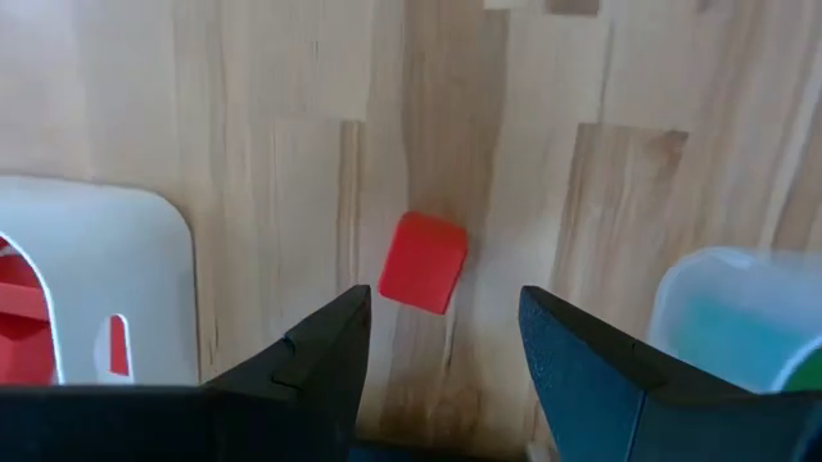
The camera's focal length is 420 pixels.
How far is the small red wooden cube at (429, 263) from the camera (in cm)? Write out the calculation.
Physical size ≈ 2.9 cm
Endpoints: (389, 250), (459, 273)
Size in pixels = √((459 - 389)² + (273 - 250)²) = 74 px
Depth = focal length · physical size / size in pixels = 420 · 2.9 / 74 = 16.5 cm
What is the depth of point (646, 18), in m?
0.160
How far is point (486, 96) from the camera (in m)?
0.173
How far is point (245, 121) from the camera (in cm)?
18.7
